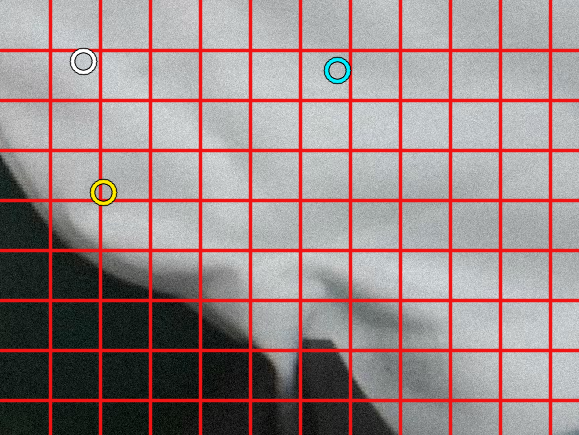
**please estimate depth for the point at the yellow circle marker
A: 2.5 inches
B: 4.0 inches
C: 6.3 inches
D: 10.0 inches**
B: 4.0 inches

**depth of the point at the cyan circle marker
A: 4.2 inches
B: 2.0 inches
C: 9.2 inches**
A: 4.2 inches

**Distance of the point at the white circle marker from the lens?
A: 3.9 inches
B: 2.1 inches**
A: 3.9 inches

